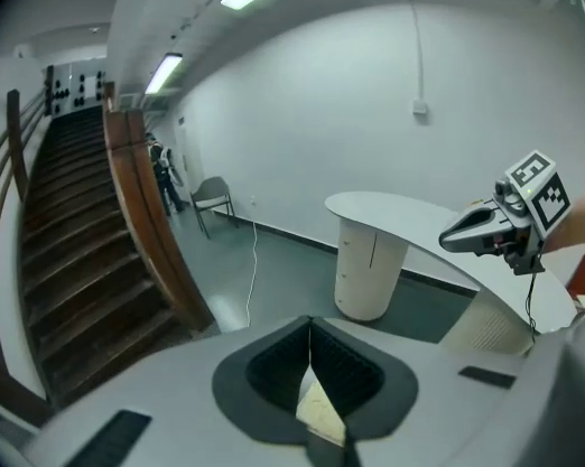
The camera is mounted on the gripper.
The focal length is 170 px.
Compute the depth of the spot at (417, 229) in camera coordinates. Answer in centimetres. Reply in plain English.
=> The spot at (417, 229) has a depth from the camera of 51.9 centimetres.
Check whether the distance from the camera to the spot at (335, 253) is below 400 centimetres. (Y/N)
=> Y
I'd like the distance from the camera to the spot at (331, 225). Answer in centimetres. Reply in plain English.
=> The depth of the spot at (331, 225) is 152.5 centimetres.
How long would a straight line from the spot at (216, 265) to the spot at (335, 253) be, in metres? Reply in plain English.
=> The segment joining the spot at (216, 265) and the spot at (335, 253) has a length of 1.170 metres.
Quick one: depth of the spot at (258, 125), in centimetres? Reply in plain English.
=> The distance between the lens and the spot at (258, 125) is 154.4 centimetres.
